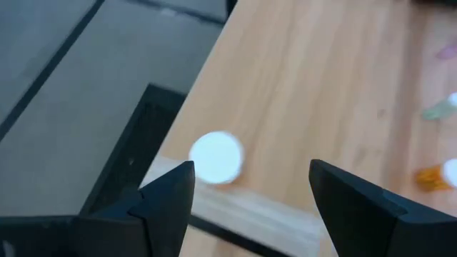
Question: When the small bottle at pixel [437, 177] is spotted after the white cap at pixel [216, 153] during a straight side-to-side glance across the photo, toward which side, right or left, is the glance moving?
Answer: right

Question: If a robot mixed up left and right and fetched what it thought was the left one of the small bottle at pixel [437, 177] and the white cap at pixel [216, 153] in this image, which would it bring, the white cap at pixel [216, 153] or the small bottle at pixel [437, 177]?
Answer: the small bottle

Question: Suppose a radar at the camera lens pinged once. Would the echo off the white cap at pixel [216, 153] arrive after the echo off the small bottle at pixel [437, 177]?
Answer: no

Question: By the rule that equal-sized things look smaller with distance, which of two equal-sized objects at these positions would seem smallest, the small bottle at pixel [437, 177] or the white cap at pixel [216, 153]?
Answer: the small bottle

